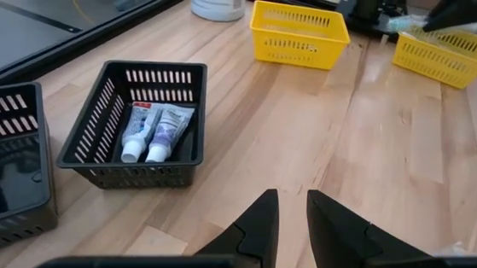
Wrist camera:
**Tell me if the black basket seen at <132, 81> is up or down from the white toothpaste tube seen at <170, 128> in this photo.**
up

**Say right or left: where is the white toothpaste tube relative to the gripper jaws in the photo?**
left

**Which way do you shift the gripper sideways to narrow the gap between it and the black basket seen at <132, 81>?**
left

